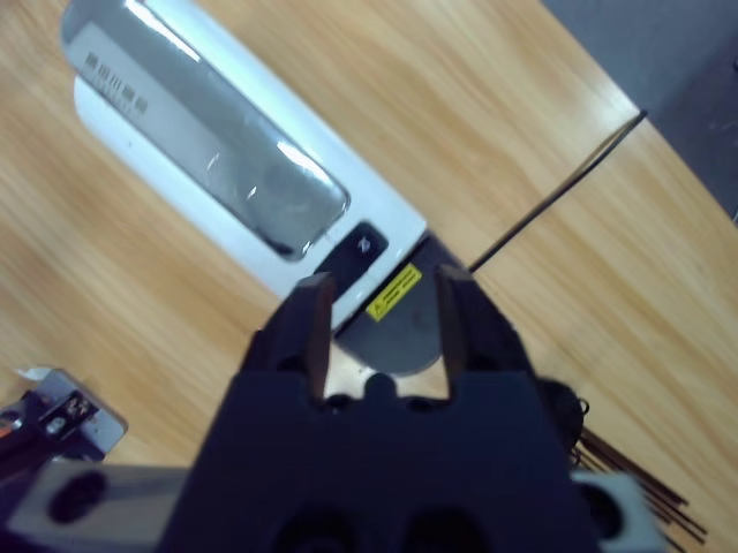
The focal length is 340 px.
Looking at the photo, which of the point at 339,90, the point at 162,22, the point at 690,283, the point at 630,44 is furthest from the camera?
the point at 630,44

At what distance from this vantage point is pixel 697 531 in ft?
1.51

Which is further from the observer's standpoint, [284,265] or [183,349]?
[183,349]

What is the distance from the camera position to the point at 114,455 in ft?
1.32

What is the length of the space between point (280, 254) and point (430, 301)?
0.357 ft

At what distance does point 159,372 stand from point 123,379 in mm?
42

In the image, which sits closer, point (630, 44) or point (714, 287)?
point (714, 287)

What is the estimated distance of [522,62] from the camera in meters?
0.39

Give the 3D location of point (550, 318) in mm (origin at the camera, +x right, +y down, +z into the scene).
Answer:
(211, 32, 420)

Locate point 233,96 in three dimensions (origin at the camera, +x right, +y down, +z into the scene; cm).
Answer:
(-7.4, -10.1, 17.5)

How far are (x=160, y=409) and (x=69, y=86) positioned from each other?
1.240ft

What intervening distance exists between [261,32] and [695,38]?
1.04 metres

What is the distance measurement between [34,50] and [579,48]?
623 millimetres

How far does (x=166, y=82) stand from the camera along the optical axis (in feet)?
0.56

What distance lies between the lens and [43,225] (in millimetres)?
376

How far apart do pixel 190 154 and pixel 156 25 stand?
0.07 metres

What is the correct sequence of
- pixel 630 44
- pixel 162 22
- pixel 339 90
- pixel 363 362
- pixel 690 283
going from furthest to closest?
pixel 630 44 > pixel 690 283 > pixel 339 90 > pixel 363 362 > pixel 162 22

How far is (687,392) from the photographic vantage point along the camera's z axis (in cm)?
43.9

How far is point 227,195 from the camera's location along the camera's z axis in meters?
0.18

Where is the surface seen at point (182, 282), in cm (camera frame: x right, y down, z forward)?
(-22.4, -1.2, 39.1)

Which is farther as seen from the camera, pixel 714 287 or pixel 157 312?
pixel 714 287

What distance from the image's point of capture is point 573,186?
0.40 m

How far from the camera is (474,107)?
393 millimetres
